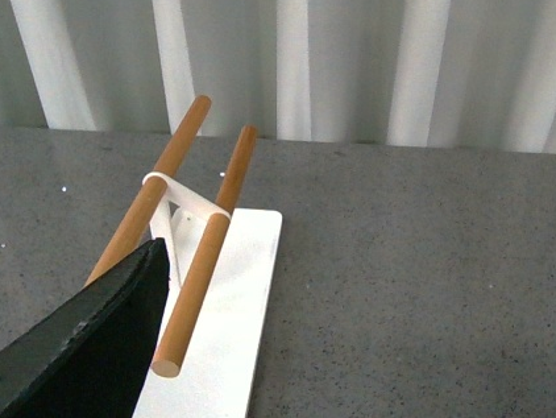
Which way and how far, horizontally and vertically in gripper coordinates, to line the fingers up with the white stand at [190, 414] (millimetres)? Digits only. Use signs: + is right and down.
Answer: -105, 269
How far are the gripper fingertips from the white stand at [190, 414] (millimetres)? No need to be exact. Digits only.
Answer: 323
